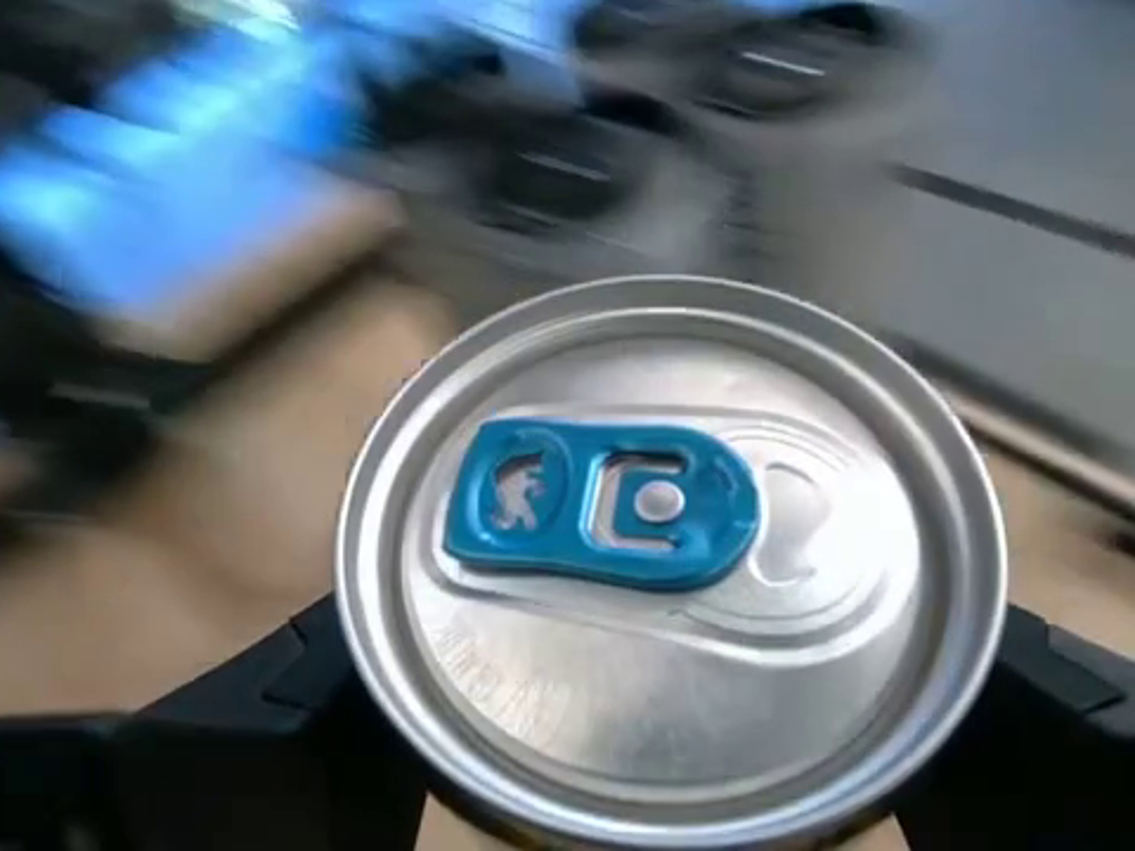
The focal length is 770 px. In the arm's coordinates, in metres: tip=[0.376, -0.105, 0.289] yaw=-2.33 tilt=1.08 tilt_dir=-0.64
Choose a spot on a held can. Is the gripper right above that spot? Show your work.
Held can: at (665, 556)
Where the gripper would land: (661, 555)
Error right in the picture ≈ 0.003 m
Error up in the picture ≈ -0.019 m
Picture right, in the arm's axes = (cos(yaw), sin(yaw)) = (cos(-2.33), sin(-2.33)) = (-0.688, -0.725)
Picture up, in the arm's axes = (-sin(yaw), cos(yaw)) = (0.725, -0.688)
Move = error right · picture right + error up · picture up = 0.003 · (-0.688, -0.725) + (-0.019) · (0.725, -0.688) = (-0.016, 0.011) m
New position = tip + move = (0.376, -0.105) + (-0.016, 0.011) = (0.360, -0.094) m
Distance to move = √((-0.016)² + 0.011²) = 0.019 m
Lined up (within 0.02 m)? 0.019 < 0.02, so yes
